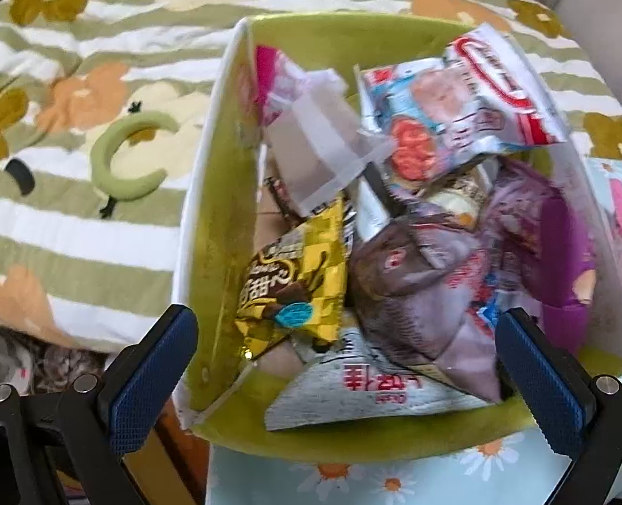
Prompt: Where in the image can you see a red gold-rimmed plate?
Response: no red gold-rimmed plate in this image

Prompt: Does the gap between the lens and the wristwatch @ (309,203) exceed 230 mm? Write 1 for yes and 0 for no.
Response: not in the image

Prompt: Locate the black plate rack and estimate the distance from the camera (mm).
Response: not in frame

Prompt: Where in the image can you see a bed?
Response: (62,179)

